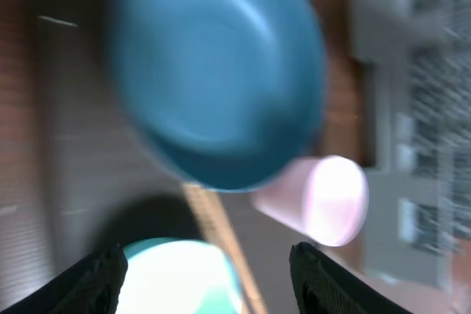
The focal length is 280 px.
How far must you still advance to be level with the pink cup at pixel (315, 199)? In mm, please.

~120 millimetres

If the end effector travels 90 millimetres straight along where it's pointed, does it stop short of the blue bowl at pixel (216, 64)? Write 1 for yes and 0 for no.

1

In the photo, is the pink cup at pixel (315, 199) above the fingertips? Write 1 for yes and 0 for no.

1

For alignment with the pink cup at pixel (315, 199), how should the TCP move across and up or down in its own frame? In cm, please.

8.9 centimetres to the right and 5.9 centimetres down

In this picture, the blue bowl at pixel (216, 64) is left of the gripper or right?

Right

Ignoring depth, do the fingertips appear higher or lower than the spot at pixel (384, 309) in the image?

Higher

